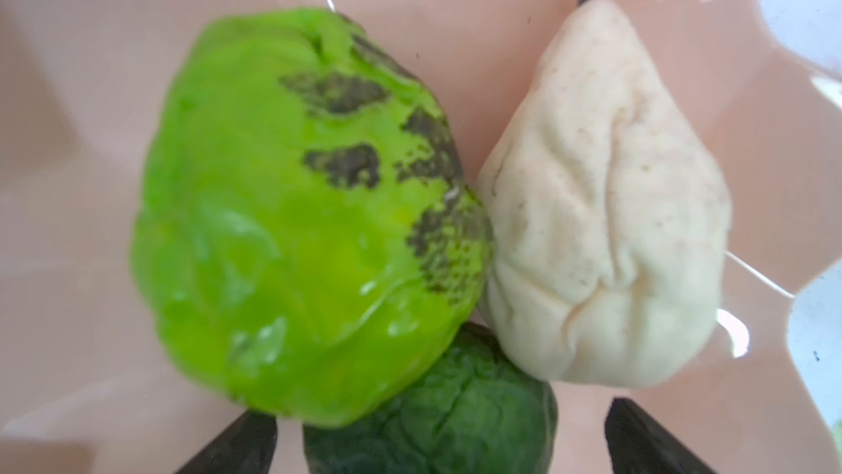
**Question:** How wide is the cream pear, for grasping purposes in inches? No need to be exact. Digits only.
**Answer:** 2

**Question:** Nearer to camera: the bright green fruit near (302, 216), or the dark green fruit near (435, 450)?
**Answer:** bright green fruit

